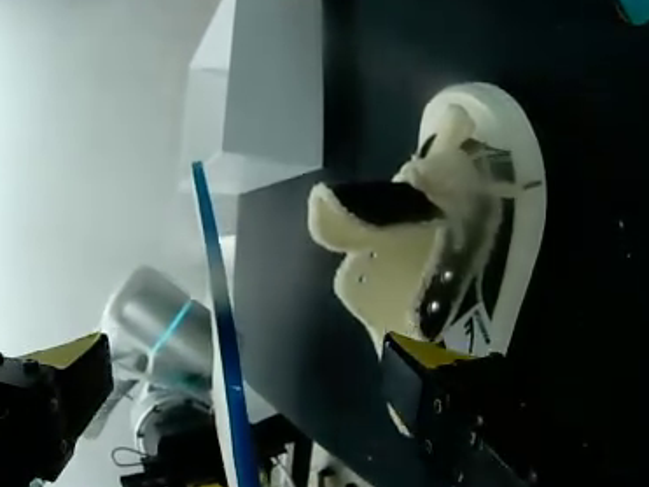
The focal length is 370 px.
The photo places the spot at pixel (167, 186) at a depth of 1477 millimeters.
The spot at pixel (62, 410) lies at roughly 67 millimeters from the camera.
The distance from the camera to the spot at pixel (207, 56) is 688 millimeters.
